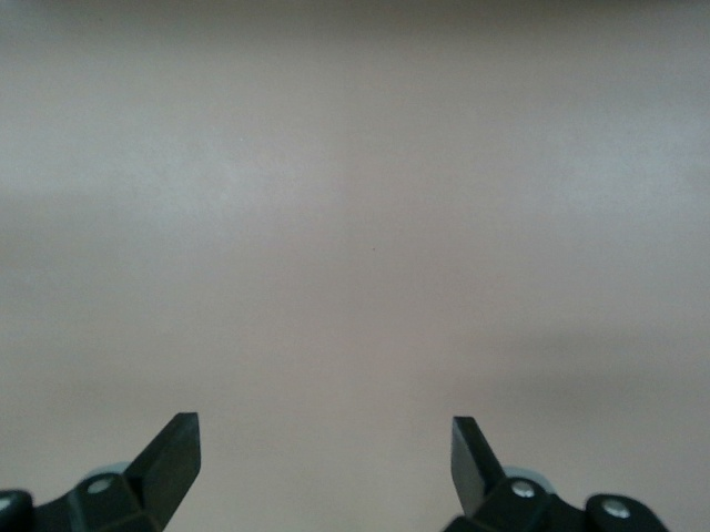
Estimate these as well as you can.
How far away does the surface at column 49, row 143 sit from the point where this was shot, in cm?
approx. 62.4 cm
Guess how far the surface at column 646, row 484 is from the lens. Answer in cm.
approx. 62.5 cm
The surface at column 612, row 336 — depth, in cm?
approx. 60.8 cm
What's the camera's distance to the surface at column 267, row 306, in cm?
approx. 63.1 cm
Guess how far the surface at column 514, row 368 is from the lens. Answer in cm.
approx. 62.0 cm
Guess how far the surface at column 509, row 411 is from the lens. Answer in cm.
approx. 62.6 cm
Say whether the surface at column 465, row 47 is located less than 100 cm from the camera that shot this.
yep
